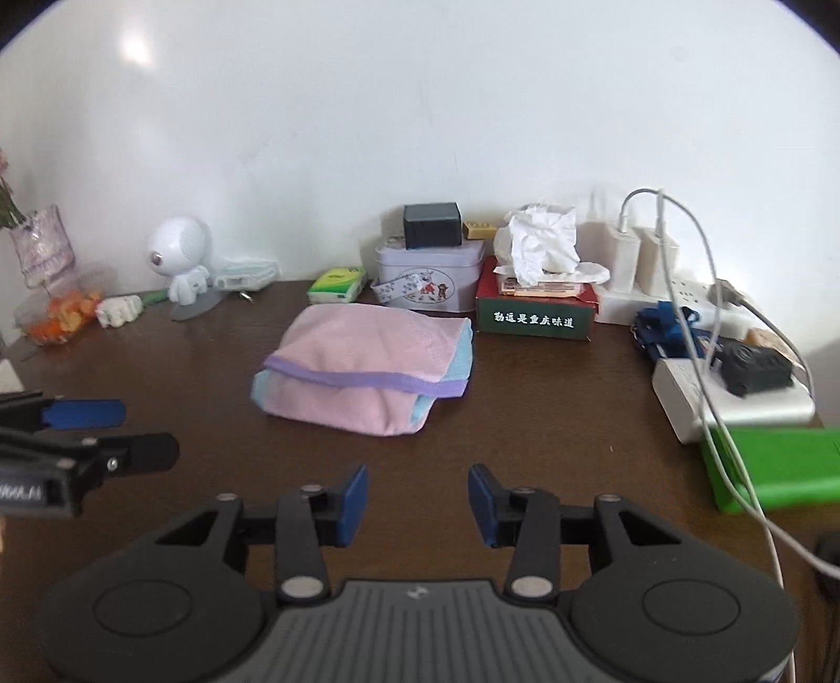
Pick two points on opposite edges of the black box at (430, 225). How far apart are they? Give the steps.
Physical size ≈ 5.5 cm
Endpoints: (403, 227), (462, 224)
Size in pixels = √((462 - 403)² + (227 - 224)²) = 59 px
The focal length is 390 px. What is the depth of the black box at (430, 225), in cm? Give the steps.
Distance from the camera = focal length × physical size / size in pixels = 390 × 5.5 / 59 = 36.4 cm
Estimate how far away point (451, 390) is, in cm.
27.2
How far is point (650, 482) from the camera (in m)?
0.21
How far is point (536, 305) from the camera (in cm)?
31.7
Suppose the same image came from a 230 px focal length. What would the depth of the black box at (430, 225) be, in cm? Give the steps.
Distance from the camera = focal length × physical size / size in pixels = 230 × 5.5 / 59 = 21.4 cm
